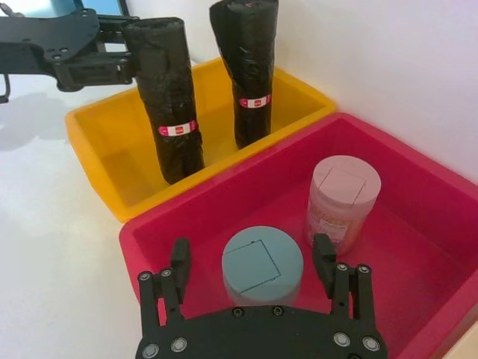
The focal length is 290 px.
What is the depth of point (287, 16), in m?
0.317
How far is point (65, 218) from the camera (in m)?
0.307
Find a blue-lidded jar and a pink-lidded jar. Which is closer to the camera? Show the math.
Blue-lidded jar: at (262, 265), depth ~ 17.2 cm
Pink-lidded jar: at (342, 199), depth ~ 20.5 cm
Comparison: 17.2 < 20.5
Answer: blue-lidded jar
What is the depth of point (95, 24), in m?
0.229
